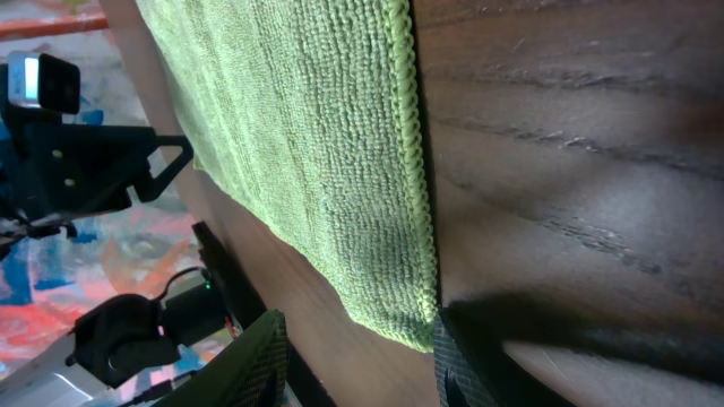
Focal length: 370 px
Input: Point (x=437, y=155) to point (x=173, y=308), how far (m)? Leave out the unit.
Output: 0.441
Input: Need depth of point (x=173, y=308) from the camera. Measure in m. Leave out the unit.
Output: 0.424
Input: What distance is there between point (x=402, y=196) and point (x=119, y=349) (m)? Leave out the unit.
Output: 0.412
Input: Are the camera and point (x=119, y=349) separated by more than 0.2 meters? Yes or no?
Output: Yes
